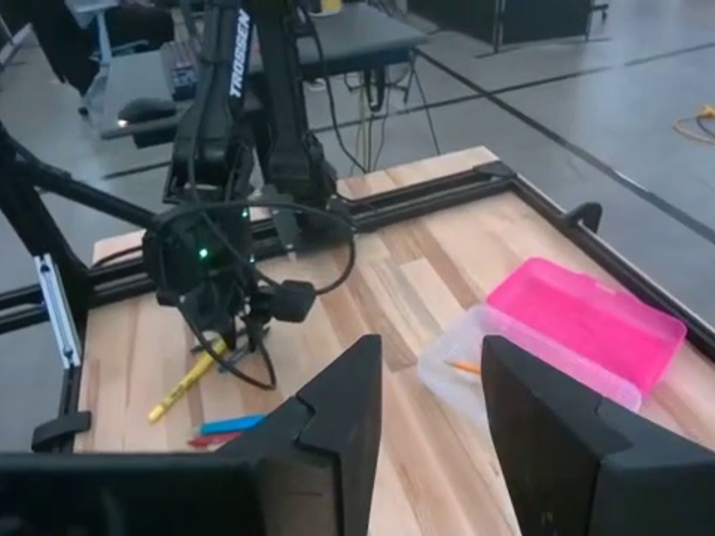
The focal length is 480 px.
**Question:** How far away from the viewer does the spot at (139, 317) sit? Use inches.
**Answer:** Approximately 28.0 inches

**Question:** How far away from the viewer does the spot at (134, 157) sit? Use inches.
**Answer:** Approximately 124.0 inches

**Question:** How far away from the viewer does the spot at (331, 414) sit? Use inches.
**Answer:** Approximately 2.7 inches

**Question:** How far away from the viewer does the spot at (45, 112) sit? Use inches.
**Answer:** Approximately 154.2 inches

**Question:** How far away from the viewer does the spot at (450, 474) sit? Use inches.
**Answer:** Approximately 19.1 inches

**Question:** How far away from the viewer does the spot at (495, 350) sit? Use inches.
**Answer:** Approximately 3.8 inches

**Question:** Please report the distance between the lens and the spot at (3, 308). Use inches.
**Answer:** Approximately 28.9 inches

